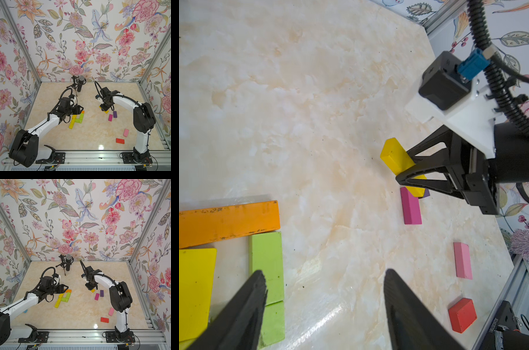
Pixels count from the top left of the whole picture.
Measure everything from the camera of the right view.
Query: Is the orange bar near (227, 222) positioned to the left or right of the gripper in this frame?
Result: left
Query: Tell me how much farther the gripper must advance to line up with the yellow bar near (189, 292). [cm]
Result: 3.4 centimetres
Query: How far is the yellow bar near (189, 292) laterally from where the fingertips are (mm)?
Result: left 107 millimetres
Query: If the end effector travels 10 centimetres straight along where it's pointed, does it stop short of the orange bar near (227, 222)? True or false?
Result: false
